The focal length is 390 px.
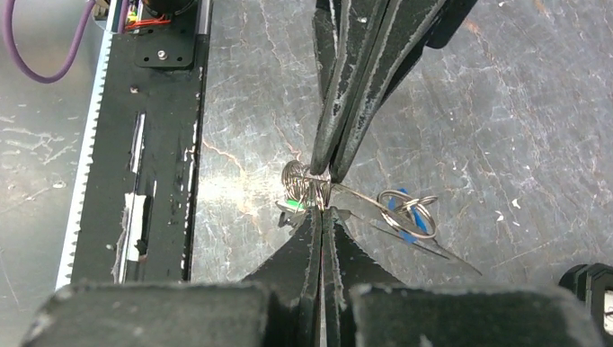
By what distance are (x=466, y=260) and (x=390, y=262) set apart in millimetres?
81

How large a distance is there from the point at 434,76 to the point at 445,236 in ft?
0.635

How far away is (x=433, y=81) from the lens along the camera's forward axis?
0.461 m

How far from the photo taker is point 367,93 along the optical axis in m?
0.122

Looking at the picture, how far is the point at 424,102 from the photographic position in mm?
453

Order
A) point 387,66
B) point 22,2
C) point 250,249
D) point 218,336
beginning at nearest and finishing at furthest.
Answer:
point 218,336
point 387,66
point 250,249
point 22,2

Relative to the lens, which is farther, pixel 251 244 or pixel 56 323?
pixel 251 244

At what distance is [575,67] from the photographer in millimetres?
460

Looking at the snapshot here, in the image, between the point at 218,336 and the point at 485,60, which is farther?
the point at 485,60

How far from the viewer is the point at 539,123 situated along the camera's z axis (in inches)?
17.33

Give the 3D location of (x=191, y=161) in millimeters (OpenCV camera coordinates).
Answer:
(-127, -14, 442)

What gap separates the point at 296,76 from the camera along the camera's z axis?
469 mm

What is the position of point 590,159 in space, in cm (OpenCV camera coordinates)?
(32.5, -1.6, 42.5)

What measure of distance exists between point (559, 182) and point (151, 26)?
51.5 cm

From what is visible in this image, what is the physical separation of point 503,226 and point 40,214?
1.629ft

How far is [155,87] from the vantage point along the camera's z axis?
46.8 cm

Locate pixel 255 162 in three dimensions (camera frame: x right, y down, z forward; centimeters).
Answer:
(-5.6, -1.3, 43.9)

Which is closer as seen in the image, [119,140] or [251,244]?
[251,244]

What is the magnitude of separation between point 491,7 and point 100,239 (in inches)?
21.37

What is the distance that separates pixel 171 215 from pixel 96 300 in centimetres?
41.2

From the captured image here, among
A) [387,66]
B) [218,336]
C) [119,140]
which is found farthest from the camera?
[119,140]

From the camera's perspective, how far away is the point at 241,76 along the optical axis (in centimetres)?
47.2

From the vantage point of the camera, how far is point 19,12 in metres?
0.509
